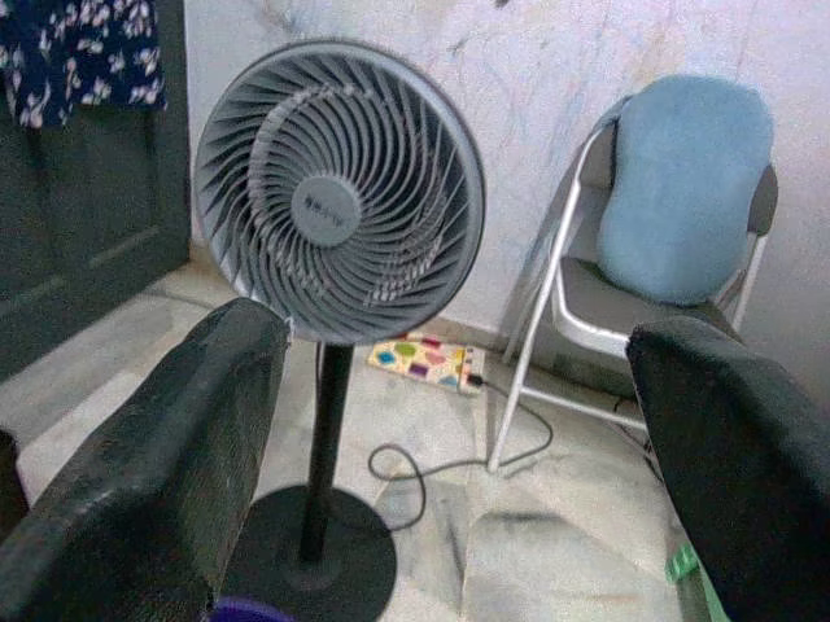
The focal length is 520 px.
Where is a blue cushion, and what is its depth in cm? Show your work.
Position in the image: (693, 135)
Endpoints: (665, 302), (704, 78)
Size in pixels = √((704 - 665)² + (302 - 78)²) = 227 px
True size ≈ 43.7 cm
Depth = focal length · true size / size in pixels = 520 · 43.7 / 227 = 100.1 cm
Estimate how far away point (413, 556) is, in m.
0.890
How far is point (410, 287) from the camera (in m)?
0.462
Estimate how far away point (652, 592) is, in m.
0.915
